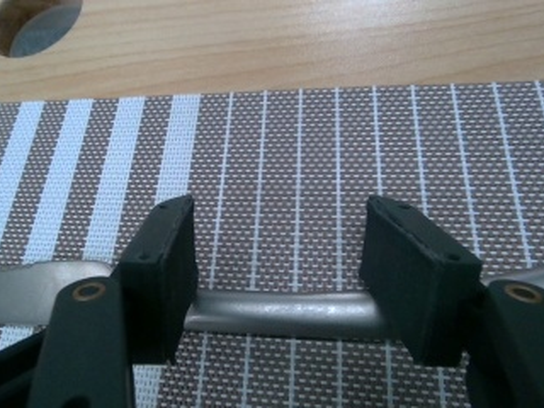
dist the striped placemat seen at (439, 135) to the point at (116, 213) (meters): 0.112
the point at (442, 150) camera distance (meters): 0.122
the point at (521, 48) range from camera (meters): 0.132
